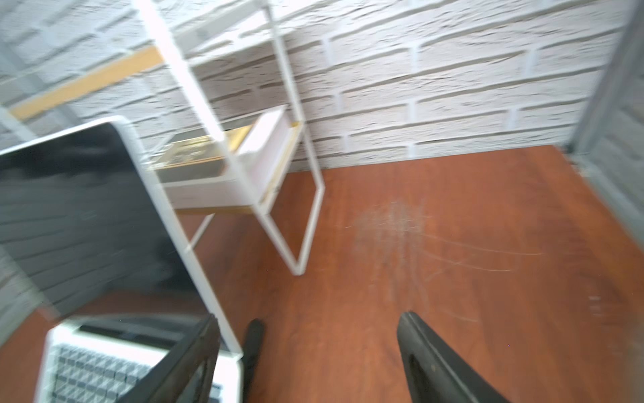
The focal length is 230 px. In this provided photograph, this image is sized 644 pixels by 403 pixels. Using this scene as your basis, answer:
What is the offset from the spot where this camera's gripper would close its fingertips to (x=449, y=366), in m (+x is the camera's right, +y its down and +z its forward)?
(0.039, -0.005, -0.030)

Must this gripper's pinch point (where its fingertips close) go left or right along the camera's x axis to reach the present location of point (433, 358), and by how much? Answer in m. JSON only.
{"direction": "right", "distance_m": 0.038}

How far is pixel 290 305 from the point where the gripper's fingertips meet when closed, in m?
0.290

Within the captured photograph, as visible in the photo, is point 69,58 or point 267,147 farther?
point 69,58

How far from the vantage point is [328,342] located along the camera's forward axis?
309 millimetres

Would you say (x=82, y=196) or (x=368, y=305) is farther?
(x=368, y=305)

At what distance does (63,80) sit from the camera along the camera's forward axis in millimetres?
596

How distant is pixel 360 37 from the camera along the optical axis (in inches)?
15.57

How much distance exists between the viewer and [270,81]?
1.563 feet

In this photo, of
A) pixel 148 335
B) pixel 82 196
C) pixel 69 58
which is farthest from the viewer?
pixel 69 58

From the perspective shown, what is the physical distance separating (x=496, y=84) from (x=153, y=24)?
1.678 ft

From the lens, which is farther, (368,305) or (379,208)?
(379,208)

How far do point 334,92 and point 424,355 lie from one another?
465 mm

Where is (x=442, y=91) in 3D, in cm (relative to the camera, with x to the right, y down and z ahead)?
(24.8, -18.7, 42.7)

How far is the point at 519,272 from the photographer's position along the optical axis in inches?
11.71

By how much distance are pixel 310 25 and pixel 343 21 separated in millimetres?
59

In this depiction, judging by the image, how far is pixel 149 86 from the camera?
570mm

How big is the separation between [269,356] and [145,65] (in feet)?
1.147

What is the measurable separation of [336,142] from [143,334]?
0.467 meters

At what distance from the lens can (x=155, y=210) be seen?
15.8 cm

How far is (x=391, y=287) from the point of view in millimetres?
331

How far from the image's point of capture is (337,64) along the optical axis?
1.416 feet

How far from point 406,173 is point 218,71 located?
17.75 inches

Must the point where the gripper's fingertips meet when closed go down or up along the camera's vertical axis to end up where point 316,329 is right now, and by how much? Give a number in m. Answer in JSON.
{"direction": "down", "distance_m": 0.125}

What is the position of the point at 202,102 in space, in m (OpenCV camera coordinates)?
(-0.093, -0.076, 0.192)

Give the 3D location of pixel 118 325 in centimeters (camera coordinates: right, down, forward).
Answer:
(-23.9, 14.8, 28.0)

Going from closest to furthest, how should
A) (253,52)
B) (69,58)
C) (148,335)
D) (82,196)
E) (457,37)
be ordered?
(82,196) → (148,335) → (457,37) → (253,52) → (69,58)
